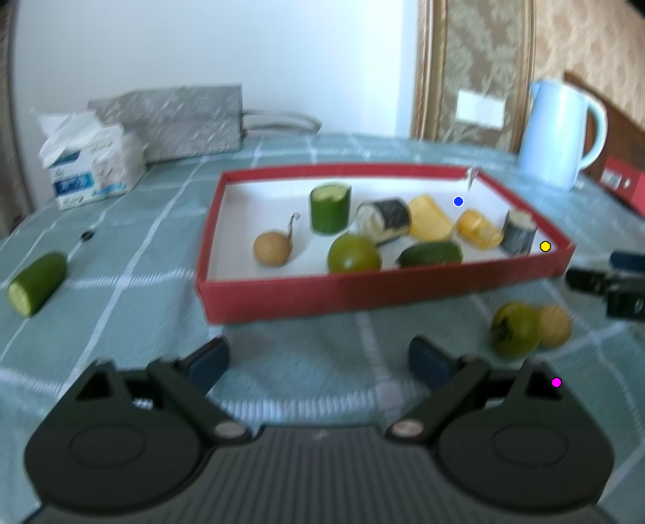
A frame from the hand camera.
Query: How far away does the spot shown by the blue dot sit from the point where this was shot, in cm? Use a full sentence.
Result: The spot shown by the blue dot appears at a camera distance of 33.6 cm.
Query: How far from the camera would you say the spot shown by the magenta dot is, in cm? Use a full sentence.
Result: In camera coordinates, the spot shown by the magenta dot has a depth of 6.6 cm.
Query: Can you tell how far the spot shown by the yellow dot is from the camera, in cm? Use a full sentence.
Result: The camera sees the spot shown by the yellow dot at a depth of 24.6 cm.
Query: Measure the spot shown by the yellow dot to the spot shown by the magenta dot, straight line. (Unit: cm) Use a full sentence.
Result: Between the spot shown by the yellow dot and the spot shown by the magenta dot, the distance is 24.7 cm.
